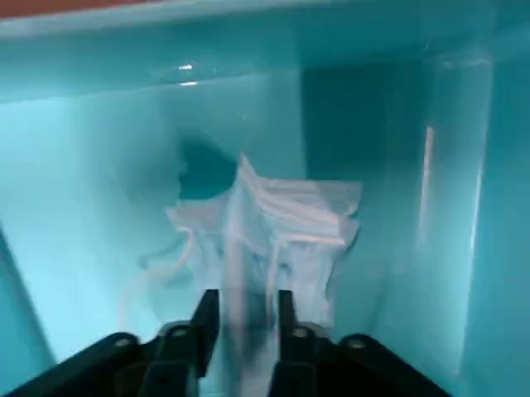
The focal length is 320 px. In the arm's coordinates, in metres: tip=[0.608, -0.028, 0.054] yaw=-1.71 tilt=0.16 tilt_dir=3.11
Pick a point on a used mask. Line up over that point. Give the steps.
Used mask: at (291, 224)
Going straight down, the gripper lands at: (249, 307)
Offset right in the picture: about 0.022 m
Offset up in the picture: about 0.031 m
Picture right, in the arm's axes = (cos(yaw), sin(yaw)) = (cos(-1.71), sin(-1.71)) = (-0.139, -0.990)
Picture up, in the arm's axes = (-sin(yaw), cos(yaw)) = (0.990, -0.139)
Move = offset right * picture right + offset up * picture up = 0.022 * (-0.139, -0.990) + 0.031 * (0.990, -0.139) = (0.028, -0.026) m
Target = tip + move = (0.608, -0.028) + (0.028, -0.026) = (0.636, -0.054) m
Distance to move = sqrt(0.028^2 + (-0.026)^2) = 0.038 m
Lined up to begin with (within 0.02 m)? 0.038 >= 0.02, so no
